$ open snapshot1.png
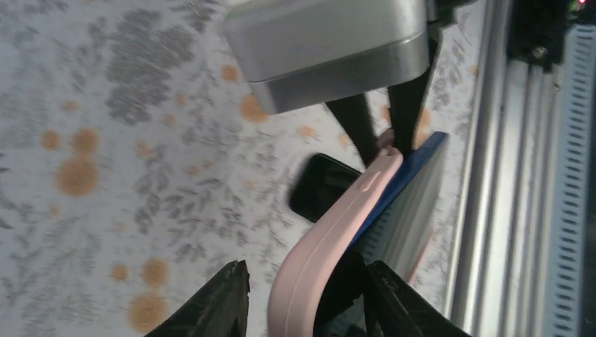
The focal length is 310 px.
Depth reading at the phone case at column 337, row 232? ~3.7 inches
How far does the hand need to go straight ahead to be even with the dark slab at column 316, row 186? ~9.3 inches
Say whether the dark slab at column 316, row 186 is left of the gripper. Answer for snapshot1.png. no
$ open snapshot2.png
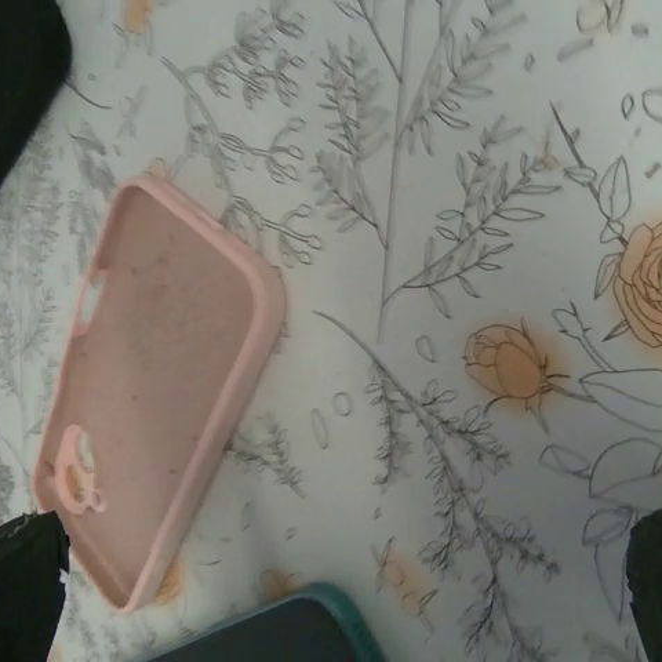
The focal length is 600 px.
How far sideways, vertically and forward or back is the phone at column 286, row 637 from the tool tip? left by 0.7 inches; down by 3.3 inches; forward by 1.9 inches
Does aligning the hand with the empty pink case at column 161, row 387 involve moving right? no
